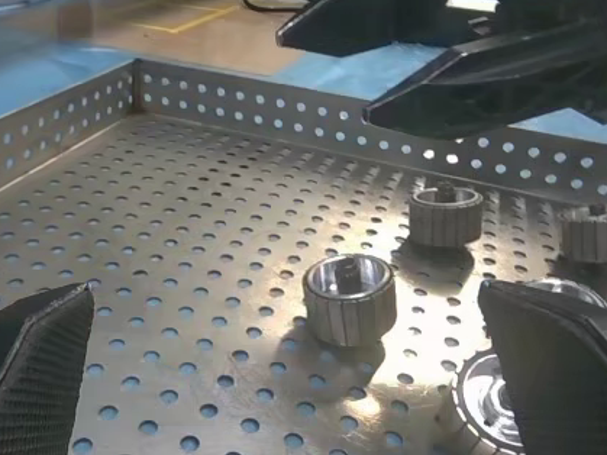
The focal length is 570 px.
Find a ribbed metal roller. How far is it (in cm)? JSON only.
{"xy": [599, 232], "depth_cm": 26.6}
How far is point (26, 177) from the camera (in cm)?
32.4
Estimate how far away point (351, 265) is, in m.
0.226
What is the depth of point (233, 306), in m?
0.244
